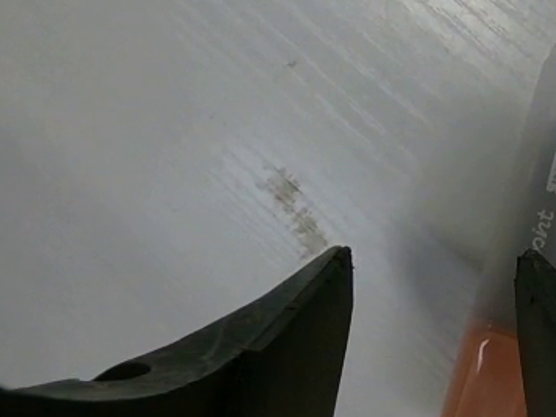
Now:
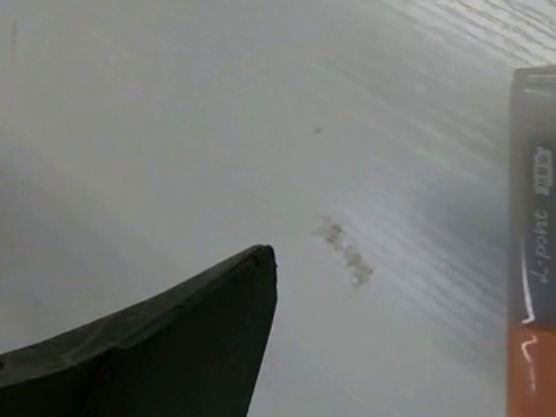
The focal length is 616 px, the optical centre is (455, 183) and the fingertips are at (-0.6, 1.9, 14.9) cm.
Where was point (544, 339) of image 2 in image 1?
[501, 343]
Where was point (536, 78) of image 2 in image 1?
out of view
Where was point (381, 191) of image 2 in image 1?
[358, 152]
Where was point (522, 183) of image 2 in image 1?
[529, 177]
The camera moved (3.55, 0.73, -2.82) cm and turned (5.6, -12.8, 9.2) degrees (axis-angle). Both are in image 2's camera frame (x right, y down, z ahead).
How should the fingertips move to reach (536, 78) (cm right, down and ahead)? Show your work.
Match in image 1: out of view, so can't triangulate
Depth ≈ 17.2 cm
Right of the camera = (x - centre x) * depth / focal length = (536 - 455) * 17.2 / 616 = 2.3 cm
Down from the camera = (y - centre y) * depth / focal length = (78 - 183) * 17.2 / 616 = -2.9 cm
Offset = (right, down, depth) - fingertips = (2.3, -2.9, 17.2) - (-0.6, 1.9, 14.9) = (2.9, -4.8, 2.3) cm
If I closed now, would that point be between the fingertips? no
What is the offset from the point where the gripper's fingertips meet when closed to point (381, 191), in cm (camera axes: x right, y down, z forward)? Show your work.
Match in image 1: (358, 152)
Lens distortion: small
Corrected for the turn = (358, 152) rotated by (-5.6, 12.8, -9.2) degrees = (497, 217)
Disparity in x = 497 - 381 = 116 px
Pixels from centre = 497 - 455 = 42 px
Depth = (focal length * move right - pixels from centre * move ahead) / disparity = (616 * 3.55 - 42 * (-2.82)) / 116 = (2186.8 - (-118.44)) / 116 = 2305.24 / 116 = 19.9 cm
Right of the camera = (x - centre x) * depth / focal length = (381 - 455) * 19.9 / 616 = -2.4 cm
Down from the camera = (y - centre y) * depth / focal length = (191 - 183) * 19.9 / 616 = 0.3 cm
Offset = (right, down, depth) - fingertips = (-2.4, 0.3, 19.9) - (-0.6, 1.9, 14.9) = (-1.8, -1.6, 5.0) cm
If I closed now, would that point be between the fingertips? no
